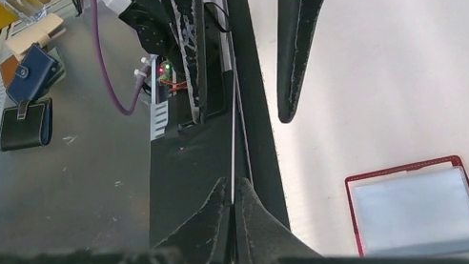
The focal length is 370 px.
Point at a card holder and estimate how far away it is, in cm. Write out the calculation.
Position in the image: (25, 122)
Edge pixels: (25, 101), (25, 148)
Span in the image = 148 - 101 = 47 px
True span ≈ 7.8 cm
Distance from the camera = focal length × true span / span in the image = 370 × 7.8 / 47 = 61.4 cm
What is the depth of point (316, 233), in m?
0.36
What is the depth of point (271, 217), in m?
0.10
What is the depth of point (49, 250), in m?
0.49
